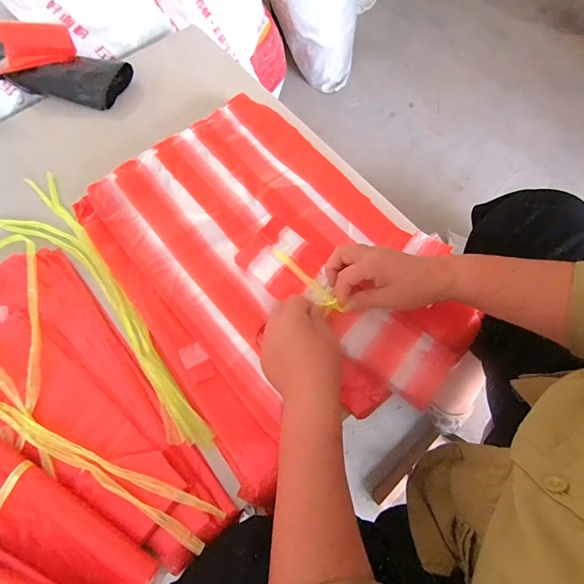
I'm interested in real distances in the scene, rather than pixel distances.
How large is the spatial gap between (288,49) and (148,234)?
1003 millimetres

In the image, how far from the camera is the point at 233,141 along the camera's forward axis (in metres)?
0.545

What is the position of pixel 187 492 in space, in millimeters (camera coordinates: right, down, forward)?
(-118, 226, 376)

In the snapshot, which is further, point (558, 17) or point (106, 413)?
point (558, 17)

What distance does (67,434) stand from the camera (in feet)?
1.305

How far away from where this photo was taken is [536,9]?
129.4cm

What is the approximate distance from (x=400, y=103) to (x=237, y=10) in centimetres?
62.0

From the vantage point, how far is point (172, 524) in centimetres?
36.8

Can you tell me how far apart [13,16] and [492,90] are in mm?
1376

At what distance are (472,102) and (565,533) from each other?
4.428 feet

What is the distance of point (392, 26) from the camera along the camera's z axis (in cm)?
131.9

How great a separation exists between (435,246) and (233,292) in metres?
0.288

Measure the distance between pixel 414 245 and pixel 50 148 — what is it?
654 mm

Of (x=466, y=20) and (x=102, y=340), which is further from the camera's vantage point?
(x=466, y=20)

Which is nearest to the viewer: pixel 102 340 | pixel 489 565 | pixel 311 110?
pixel 489 565

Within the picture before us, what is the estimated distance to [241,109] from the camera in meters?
0.554

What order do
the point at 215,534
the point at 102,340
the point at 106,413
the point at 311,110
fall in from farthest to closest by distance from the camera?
the point at 311,110 > the point at 102,340 > the point at 106,413 > the point at 215,534

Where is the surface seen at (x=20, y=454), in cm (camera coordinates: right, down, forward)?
(-32.0, 19.2, 39.3)

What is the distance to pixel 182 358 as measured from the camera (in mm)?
431

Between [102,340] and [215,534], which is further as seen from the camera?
[102,340]

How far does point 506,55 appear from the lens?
124.4cm

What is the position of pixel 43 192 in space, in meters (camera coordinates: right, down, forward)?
(-0.416, -0.166, 0.557)

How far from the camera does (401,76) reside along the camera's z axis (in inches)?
47.73
